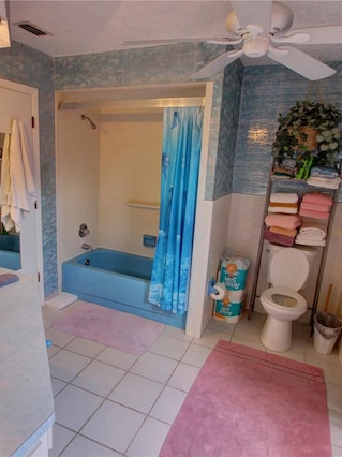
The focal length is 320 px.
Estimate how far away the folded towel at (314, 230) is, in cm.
293.5
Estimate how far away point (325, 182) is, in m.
2.711
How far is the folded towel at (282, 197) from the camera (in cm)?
296.7
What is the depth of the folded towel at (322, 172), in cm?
272.3
